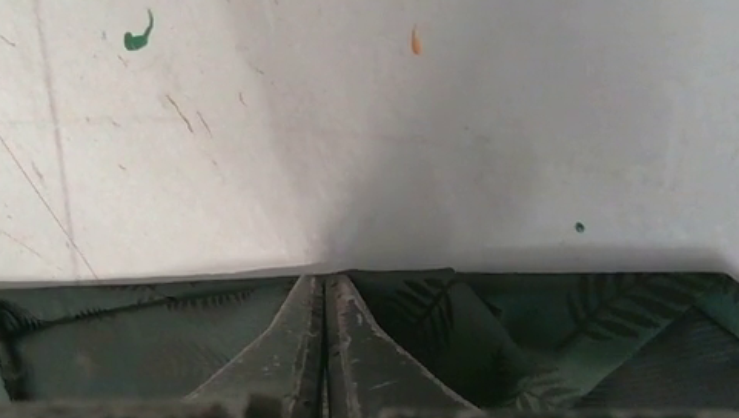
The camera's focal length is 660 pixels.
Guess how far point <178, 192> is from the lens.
16.0 cm
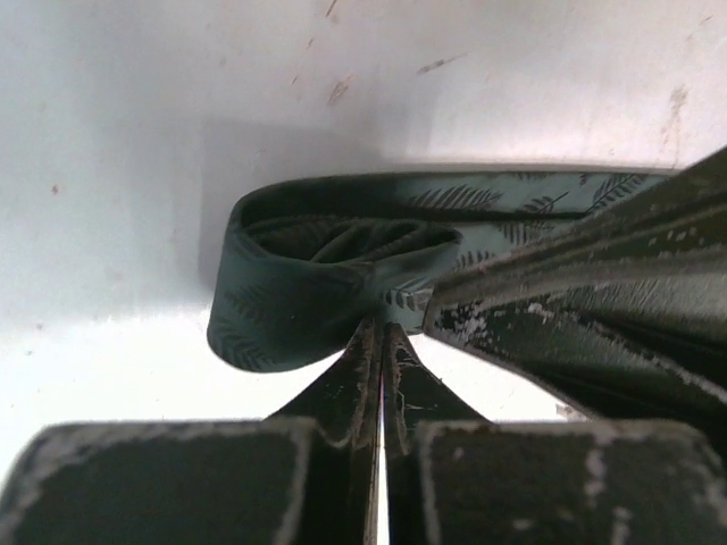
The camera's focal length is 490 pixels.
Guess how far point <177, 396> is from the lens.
15.7 cm
